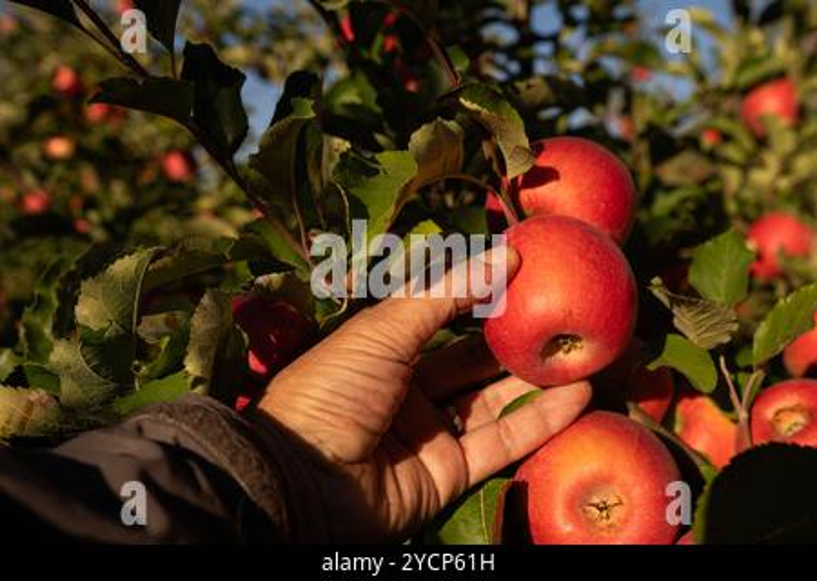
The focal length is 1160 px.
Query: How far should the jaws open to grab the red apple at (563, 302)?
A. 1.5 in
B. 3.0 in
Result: B
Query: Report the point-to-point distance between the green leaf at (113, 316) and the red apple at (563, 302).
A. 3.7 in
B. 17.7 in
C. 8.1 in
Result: C
